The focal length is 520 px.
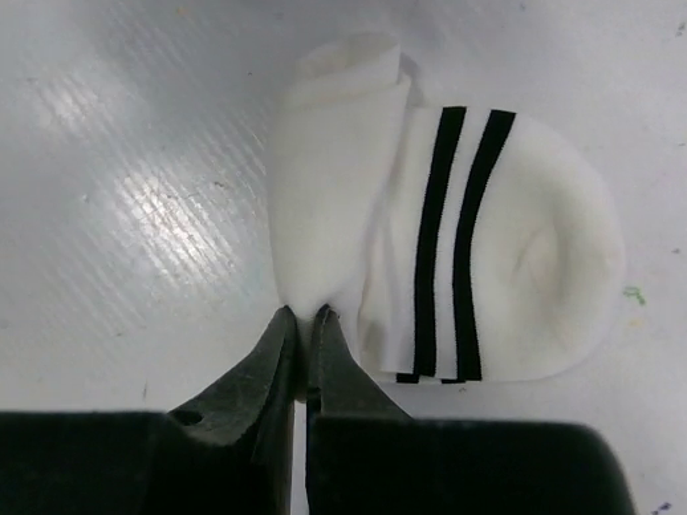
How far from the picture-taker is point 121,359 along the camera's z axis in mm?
164

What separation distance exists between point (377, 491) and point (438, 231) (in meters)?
0.131

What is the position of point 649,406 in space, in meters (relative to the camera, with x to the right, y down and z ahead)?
(0.094, 0.046, 0.162)

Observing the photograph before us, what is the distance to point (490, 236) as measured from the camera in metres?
0.158

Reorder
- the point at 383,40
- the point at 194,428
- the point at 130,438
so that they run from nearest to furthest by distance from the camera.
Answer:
the point at 130,438 < the point at 194,428 < the point at 383,40

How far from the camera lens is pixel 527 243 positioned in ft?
0.517

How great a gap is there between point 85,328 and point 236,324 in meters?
0.049

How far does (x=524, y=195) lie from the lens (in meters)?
0.156

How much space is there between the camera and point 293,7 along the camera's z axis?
0.156 meters

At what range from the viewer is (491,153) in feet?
0.508

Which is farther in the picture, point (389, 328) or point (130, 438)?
point (389, 328)

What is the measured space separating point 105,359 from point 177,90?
88 mm

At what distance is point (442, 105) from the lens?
0.157 m

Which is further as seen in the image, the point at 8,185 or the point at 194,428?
the point at 8,185

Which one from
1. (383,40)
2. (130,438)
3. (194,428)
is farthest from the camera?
(383,40)

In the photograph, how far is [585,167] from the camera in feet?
0.513

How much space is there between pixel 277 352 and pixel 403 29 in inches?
4.14

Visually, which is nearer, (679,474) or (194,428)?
(194,428)

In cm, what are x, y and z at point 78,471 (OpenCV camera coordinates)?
(-1.6, 1.3, 3.1)

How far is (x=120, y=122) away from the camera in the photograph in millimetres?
159

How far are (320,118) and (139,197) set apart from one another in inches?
2.43

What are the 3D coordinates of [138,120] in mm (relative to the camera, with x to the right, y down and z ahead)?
(-64, -43, 159)

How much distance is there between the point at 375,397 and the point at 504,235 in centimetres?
8.9
